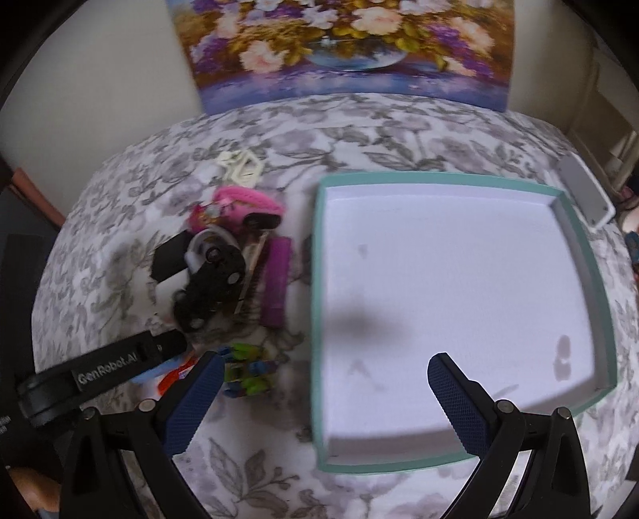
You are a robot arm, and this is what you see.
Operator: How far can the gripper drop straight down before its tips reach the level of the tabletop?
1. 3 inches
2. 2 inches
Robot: 2
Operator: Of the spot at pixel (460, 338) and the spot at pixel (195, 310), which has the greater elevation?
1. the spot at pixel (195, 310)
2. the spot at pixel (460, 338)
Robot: 1
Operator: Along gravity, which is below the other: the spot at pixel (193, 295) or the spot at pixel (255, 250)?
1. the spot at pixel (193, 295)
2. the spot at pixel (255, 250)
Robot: 2
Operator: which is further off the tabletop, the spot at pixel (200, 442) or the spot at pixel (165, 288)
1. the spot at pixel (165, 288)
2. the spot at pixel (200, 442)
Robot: 1
